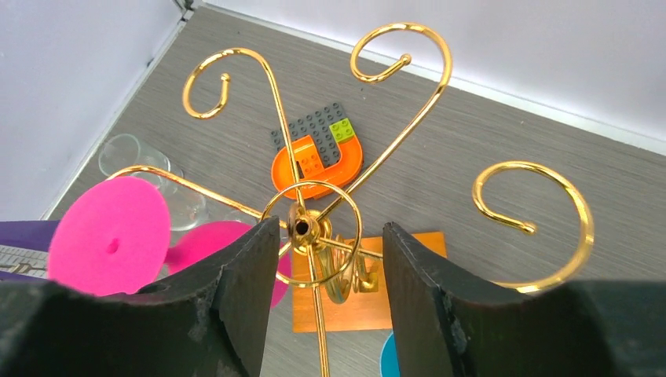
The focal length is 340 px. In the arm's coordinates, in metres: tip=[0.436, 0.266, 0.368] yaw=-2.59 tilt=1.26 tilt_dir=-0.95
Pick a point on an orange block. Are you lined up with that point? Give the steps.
Orange block: pixel (364, 312)
Where the gripper would land, going straight down: (378, 291)
Error right in the picture ≈ -0.020 m
Error up in the picture ≈ -0.029 m
Picture right, in the arm's axes = (cos(yaw), sin(yaw)) = (cos(-2.59), sin(-2.59)) = (-0.852, -0.524)
Picture up, in the arm's axes = (-sin(yaw), cos(yaw)) = (0.524, -0.852)
Move = error right × picture right + error up × picture up = -0.020 × (-0.852, -0.524) + (-0.029) × (0.524, -0.852) = (0.002, 0.035) m
New position = tip + move = (0.436, 0.266) + (0.002, 0.035) = (0.438, 0.301) m
Length of the move = √(0.002² + 0.035²) = 0.035 m
Lined up (within 0.02 m)? 0.035 ≥ 0.02, so no
